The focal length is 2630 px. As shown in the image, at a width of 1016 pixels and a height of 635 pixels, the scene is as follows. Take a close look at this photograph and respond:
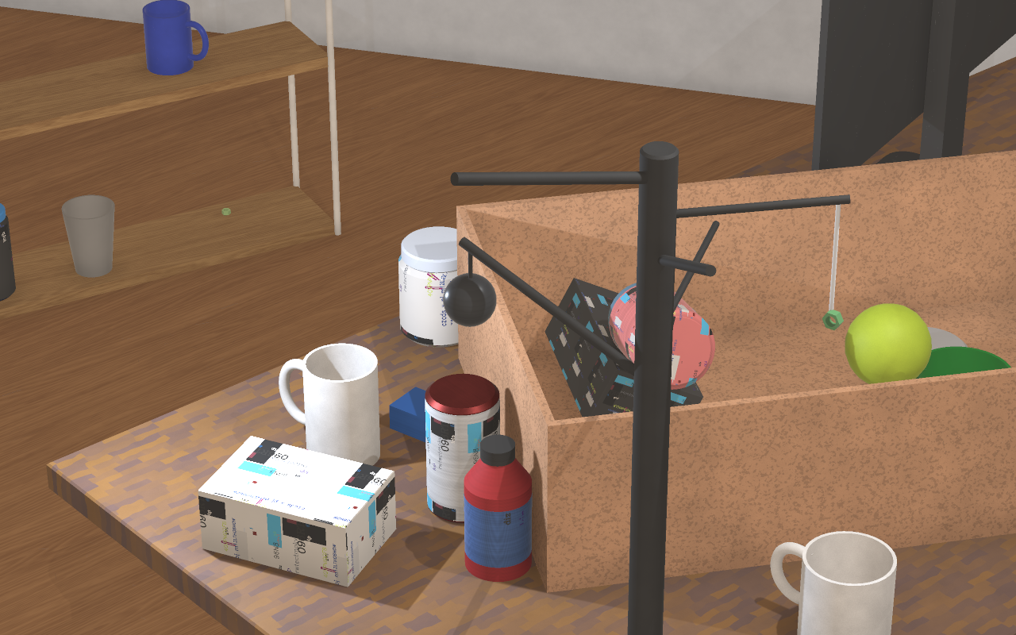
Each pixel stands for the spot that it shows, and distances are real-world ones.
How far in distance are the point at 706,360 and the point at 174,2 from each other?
197.9 cm

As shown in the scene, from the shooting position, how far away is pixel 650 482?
2.00 m

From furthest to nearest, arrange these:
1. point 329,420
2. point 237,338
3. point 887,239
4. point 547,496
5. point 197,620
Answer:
point 237,338, point 197,620, point 887,239, point 329,420, point 547,496

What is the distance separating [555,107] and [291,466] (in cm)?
246.5

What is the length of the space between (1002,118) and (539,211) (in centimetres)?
77.8

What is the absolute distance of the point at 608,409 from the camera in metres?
2.41

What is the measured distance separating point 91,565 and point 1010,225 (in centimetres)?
142.7

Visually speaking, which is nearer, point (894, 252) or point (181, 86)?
point (894, 252)

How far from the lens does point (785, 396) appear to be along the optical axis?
2221 millimetres

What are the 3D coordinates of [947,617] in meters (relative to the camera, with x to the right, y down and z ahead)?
(0.373, 0.255, 2.235)

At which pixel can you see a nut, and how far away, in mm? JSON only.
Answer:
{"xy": [829, 323], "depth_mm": 1943}

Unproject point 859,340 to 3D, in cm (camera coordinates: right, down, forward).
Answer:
(31.2, 2.0, 233.6)

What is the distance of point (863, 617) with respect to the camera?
7.070 feet

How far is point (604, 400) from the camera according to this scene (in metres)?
2.41

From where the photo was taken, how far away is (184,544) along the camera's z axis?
2331 mm

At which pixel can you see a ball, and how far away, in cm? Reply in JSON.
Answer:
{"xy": [469, 300], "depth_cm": 203.7}

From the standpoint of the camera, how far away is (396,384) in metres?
2.56

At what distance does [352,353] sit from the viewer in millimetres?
2436

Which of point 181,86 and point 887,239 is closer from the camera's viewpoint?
point 887,239
